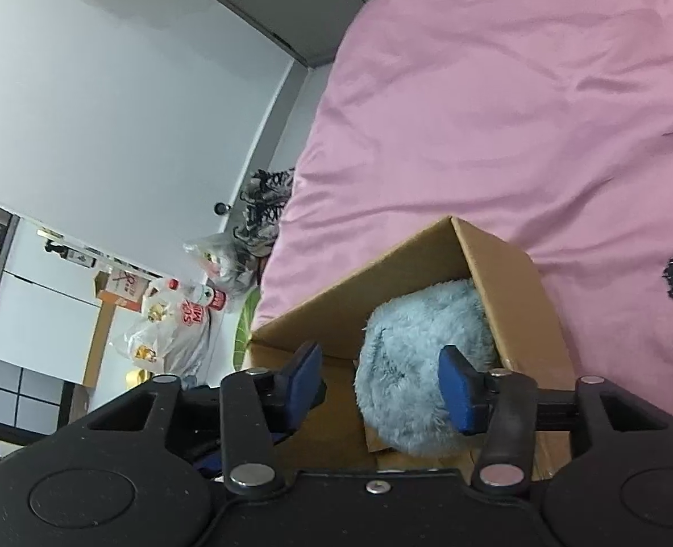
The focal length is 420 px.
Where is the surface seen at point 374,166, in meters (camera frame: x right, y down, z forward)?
(0.033, -0.094, 0.366)

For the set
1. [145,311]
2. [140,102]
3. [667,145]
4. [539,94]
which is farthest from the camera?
[145,311]

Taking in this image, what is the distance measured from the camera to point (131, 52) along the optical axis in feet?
3.593

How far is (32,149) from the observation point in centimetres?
95.8

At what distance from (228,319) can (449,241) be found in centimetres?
122.2

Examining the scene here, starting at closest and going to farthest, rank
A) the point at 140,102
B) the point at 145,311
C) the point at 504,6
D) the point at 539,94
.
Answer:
the point at 539,94, the point at 504,6, the point at 140,102, the point at 145,311

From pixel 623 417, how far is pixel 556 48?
29.4 centimetres

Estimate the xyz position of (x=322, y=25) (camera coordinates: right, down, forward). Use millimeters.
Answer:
(-66, -841, 1275)

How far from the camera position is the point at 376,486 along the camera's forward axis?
0.189 feet

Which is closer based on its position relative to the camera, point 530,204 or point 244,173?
point 530,204

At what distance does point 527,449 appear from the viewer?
0.204ft

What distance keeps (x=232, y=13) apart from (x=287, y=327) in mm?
1460

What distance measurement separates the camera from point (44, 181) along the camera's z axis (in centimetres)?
100.3

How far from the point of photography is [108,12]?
1007mm

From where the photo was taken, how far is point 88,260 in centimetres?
137.9

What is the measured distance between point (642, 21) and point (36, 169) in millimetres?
1344

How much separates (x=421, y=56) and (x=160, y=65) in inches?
44.79

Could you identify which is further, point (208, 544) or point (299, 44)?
point (299, 44)

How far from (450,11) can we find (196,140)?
3.700 feet

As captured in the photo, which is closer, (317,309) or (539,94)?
(317,309)

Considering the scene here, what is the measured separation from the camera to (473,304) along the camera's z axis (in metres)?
0.195

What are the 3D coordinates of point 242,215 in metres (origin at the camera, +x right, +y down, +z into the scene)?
(-0.290, -0.177, 1.285)

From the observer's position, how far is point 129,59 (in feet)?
3.595
